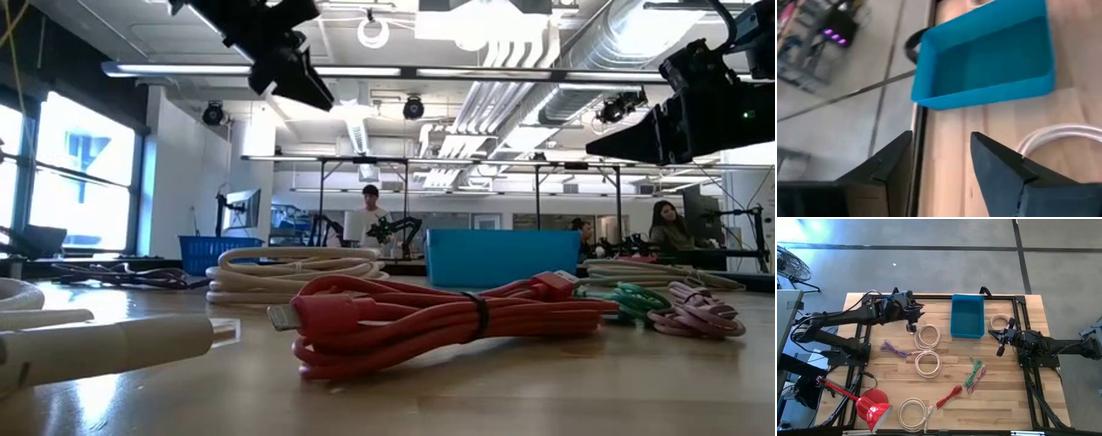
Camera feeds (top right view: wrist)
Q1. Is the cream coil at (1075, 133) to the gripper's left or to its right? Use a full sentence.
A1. To bring the tool in line with the cream coil at (1075, 133), nudge it right.

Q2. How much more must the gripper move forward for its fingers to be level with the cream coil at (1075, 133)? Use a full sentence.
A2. Looking down the gripper's axis, the fingertips are behind the cream coil at (1075, 133) by 0.147 m.

